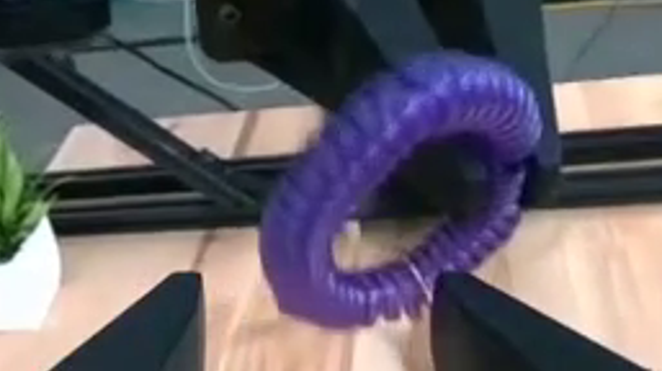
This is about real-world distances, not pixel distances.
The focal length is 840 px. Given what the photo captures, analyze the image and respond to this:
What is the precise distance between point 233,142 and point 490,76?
2.185 ft

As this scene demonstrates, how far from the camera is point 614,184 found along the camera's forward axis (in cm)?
63.2

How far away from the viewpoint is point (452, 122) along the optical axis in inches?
4.49

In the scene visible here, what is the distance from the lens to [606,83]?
76.3cm

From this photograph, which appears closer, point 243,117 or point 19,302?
point 19,302

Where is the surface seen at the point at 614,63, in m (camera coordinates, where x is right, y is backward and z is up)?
(0.833, -2.555, 0.366)

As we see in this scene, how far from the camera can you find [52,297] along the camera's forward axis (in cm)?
62.1

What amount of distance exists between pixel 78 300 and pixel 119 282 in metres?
0.034

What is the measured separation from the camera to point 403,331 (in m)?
0.550

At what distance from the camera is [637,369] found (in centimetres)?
7.9

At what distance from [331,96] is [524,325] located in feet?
0.280

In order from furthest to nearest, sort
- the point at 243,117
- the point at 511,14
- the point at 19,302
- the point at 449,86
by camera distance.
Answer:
the point at 243,117, the point at 19,302, the point at 511,14, the point at 449,86

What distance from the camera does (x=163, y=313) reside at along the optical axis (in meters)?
0.089

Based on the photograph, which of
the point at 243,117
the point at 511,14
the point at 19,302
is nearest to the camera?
the point at 511,14

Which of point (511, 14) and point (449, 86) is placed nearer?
point (449, 86)

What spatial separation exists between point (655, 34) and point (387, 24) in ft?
9.004

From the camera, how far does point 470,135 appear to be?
12.2cm

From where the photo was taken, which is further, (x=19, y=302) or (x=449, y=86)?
(x=19, y=302)

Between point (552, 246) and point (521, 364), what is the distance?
1.766 feet

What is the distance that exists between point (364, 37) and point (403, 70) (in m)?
0.032

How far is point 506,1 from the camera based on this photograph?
146 millimetres

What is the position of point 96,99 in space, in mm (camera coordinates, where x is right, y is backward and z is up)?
(-178, -616, 65)

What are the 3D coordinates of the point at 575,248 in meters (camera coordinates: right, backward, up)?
(0.166, -0.595, -0.043)
